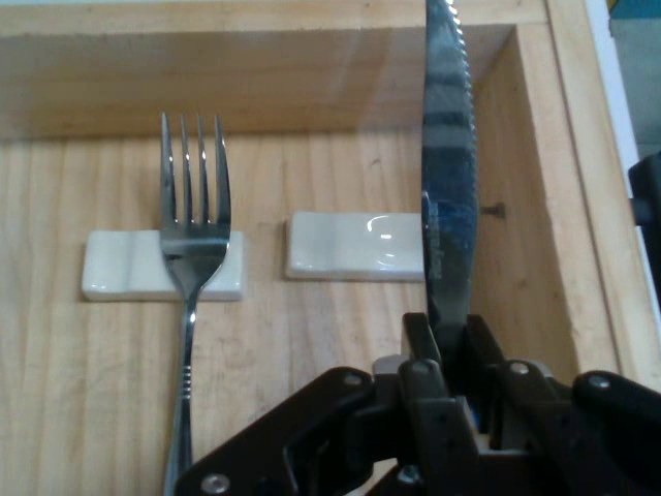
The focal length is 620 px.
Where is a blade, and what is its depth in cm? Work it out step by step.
Pixel: (448, 121)
Edges: (422, 179), (475, 179)
Apparent size = 475 - 422 = 53 px
Physical size ≈ 1.4 cm
Distance from the camera = focal length · physical size / apparent size = 620 · 1.4 / 53 = 16.4 cm
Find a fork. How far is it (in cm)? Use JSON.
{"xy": [193, 245], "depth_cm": 29.5}
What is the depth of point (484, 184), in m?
0.303
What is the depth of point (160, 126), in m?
0.324
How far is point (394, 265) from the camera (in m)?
0.306
